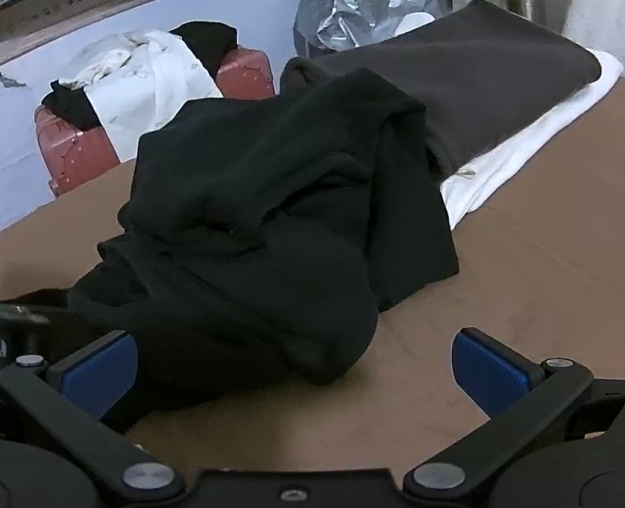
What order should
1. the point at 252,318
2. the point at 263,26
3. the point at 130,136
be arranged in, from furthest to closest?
the point at 263,26
the point at 130,136
the point at 252,318

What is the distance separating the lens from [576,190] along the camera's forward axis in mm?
458

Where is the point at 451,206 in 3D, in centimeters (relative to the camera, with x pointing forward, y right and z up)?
(45.5, 13.2, 4.4)

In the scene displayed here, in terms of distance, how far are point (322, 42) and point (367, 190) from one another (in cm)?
84.7

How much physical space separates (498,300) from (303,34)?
3.188 feet

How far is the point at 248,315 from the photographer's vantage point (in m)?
0.338

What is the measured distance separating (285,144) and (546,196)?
275 millimetres

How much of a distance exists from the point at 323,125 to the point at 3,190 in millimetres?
988

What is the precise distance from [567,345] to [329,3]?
96.5 centimetres

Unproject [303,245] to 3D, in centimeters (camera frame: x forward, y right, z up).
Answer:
(35.4, -0.6, 0.6)

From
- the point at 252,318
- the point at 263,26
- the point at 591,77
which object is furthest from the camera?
the point at 263,26

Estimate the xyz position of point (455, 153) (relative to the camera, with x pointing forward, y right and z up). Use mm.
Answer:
(451, 137, 95)

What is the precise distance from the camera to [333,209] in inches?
14.92

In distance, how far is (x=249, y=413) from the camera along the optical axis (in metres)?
0.356

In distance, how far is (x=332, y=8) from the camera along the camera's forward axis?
1043 mm

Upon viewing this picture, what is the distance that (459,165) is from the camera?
0.457m

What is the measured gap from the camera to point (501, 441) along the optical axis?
0.220ft

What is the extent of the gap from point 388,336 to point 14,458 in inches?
13.78

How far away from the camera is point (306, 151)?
1.202ft

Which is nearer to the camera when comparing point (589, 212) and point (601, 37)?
point (589, 212)

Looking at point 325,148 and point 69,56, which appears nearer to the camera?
point 325,148

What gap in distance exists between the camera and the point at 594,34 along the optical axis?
687 mm

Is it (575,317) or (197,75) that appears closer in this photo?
(575,317)
